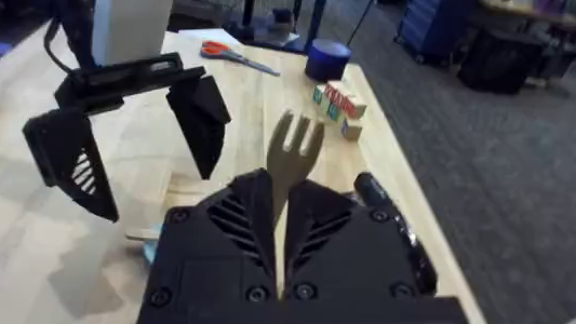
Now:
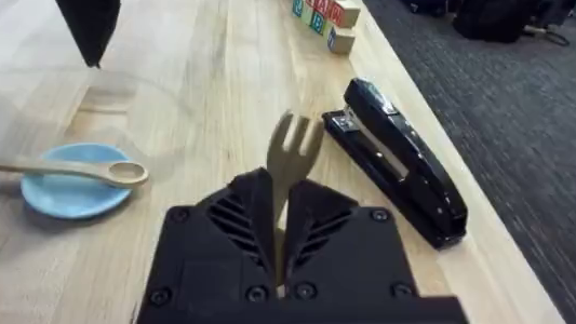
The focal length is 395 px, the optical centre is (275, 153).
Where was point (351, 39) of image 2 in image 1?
[359, 129]
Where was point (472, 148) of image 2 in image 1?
[474, 198]
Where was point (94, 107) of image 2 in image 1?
[178, 189]
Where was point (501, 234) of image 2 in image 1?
[465, 291]
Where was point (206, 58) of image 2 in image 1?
[251, 146]
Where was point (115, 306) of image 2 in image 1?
out of view
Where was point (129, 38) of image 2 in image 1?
hidden
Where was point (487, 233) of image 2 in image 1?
[455, 290]
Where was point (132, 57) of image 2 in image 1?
hidden
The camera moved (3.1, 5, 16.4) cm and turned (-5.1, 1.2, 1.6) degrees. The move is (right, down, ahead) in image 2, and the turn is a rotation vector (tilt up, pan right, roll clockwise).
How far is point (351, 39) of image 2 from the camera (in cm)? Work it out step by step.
Same point in image 1: (359, 129)
Lens distortion: small
With the camera's turn undone = (359, 129) rotated by (5.1, -1.2, -1.6) degrees = (350, 91)
Disparity in y = 91 − 39 = 52 px
Pixels from centre = 91 − 153 = -62 px
Depth = (focal length × move down − pixels from centre × move ahead) / disparity = (395 × 5 − (-62) × 16.4) / 52 = (1975 − (-1016.8)) / 52 = 2991.8 / 52 = 57.5 cm
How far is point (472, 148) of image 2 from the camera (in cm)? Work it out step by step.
Same point in image 1: (474, 198)
Lens distortion: small
With the camera's turn undone = (474, 198) rotated by (5.1, -1.2, -1.6) degrees = (463, 157)
Disparity in x = 463 − 472 = -9 px, too small to triangulate
Depth by eye ≈ 206.0 cm
